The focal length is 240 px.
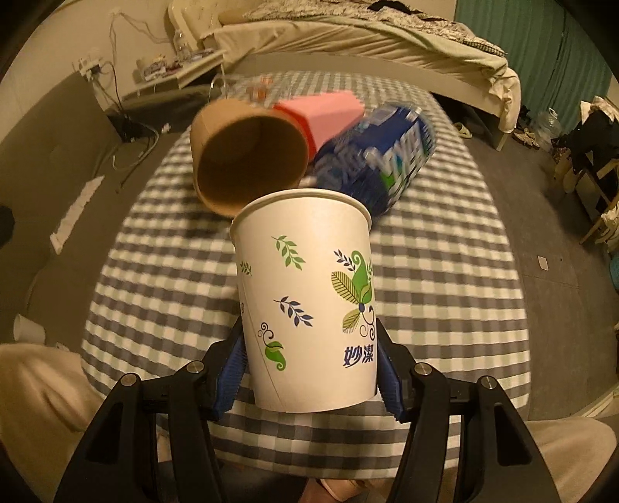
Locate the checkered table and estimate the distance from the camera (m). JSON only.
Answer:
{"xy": [445, 271], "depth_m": 0.163}

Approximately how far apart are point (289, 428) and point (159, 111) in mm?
956

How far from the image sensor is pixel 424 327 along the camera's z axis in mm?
144

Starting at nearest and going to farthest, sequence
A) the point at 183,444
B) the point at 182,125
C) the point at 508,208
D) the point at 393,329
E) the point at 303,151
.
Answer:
1. the point at 183,444
2. the point at 393,329
3. the point at 303,151
4. the point at 182,125
5. the point at 508,208

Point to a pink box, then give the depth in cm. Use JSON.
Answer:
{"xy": [325, 112], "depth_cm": 18.1}

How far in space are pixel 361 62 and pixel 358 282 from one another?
1.398m

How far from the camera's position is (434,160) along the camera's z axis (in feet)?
0.754

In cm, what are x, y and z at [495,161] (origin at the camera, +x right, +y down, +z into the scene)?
(117.3, -61.7, 106.2)

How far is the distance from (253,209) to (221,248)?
99 mm

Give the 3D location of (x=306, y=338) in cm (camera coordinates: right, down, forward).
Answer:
(-0.1, 2.6, 7.7)

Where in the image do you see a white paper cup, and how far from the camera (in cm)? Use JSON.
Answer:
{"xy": [310, 302], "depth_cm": 8.0}

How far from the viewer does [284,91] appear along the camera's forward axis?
32.5 centimetres

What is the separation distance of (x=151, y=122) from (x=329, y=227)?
95.9cm

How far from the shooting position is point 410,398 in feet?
0.210

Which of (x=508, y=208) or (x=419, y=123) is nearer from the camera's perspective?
(x=419, y=123)

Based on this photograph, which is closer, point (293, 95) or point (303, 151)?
point (303, 151)

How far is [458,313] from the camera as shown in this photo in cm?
14.7

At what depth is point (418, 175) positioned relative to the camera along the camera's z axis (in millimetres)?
215

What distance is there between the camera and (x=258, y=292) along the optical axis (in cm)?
8.5

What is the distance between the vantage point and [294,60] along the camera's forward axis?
98.3 centimetres
